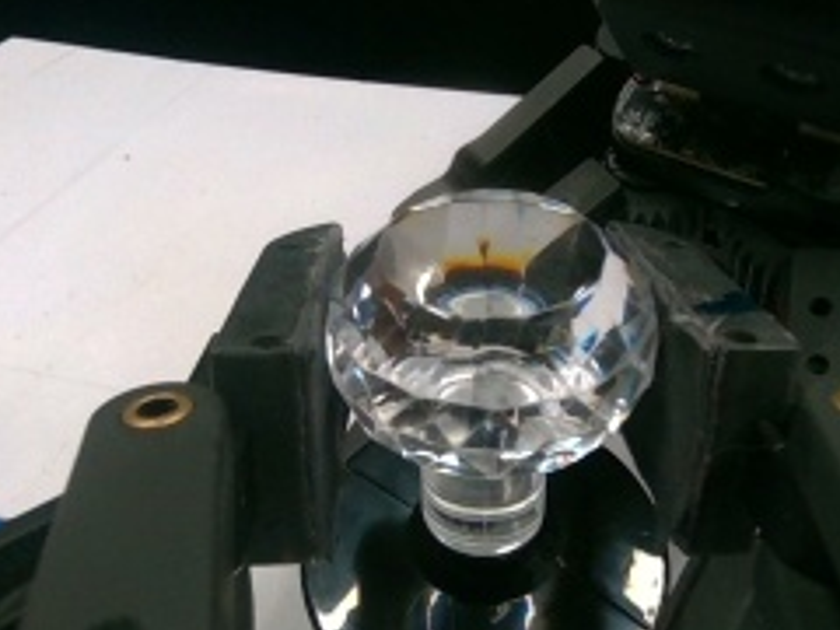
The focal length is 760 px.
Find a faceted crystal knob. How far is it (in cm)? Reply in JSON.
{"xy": [491, 313], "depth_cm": 7.9}
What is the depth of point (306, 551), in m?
0.082
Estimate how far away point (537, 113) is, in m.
0.151
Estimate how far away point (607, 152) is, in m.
0.149
